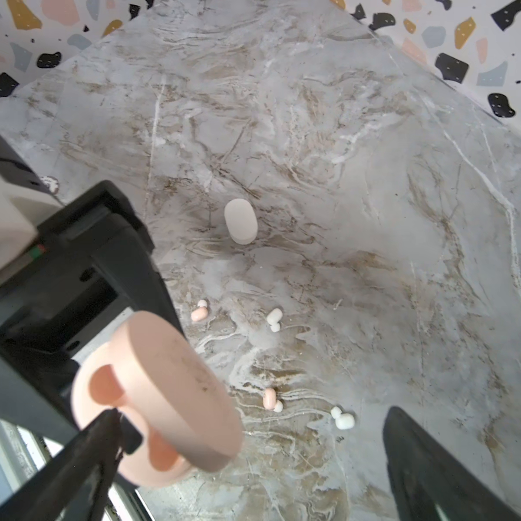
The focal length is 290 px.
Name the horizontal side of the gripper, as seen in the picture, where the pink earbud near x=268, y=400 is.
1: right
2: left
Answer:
1
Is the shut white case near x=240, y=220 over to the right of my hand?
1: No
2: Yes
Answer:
1
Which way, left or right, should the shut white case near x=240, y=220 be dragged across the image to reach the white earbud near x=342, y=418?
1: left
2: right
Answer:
2
